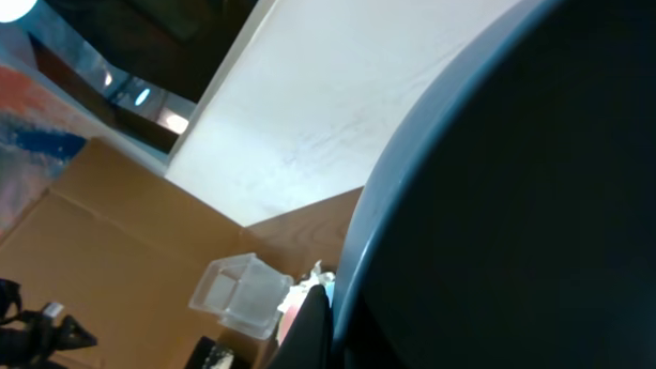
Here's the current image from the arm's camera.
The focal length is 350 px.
1. Is the spot at (244, 303) less than 11 inches out from the lens?
Options: No | Yes
No
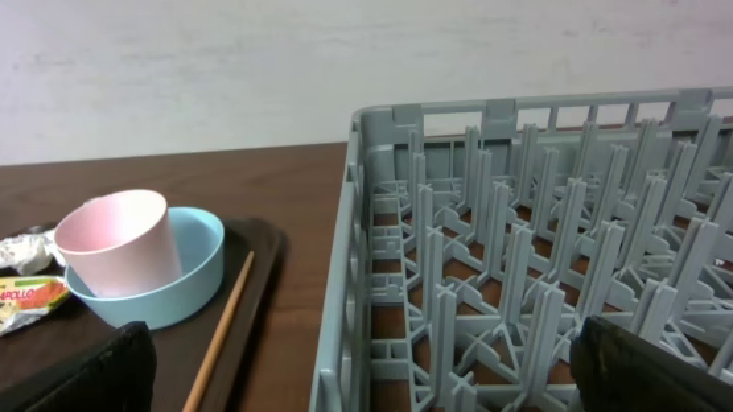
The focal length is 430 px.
2. Is the spot at (194, 13) less than 40 inches out from the lens?
Options: No | Yes
Yes
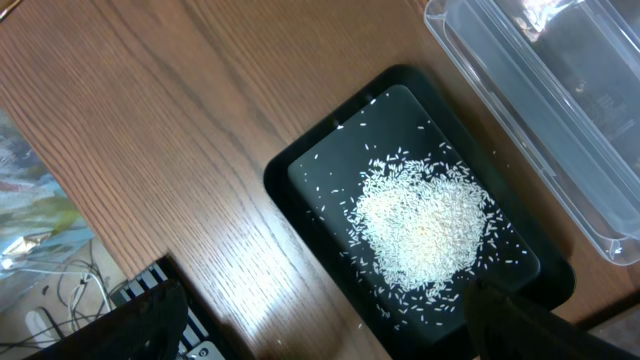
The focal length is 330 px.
3. Is the spot at (419, 36) less than 30 inches out from the lens?
Options: Yes | No
Yes
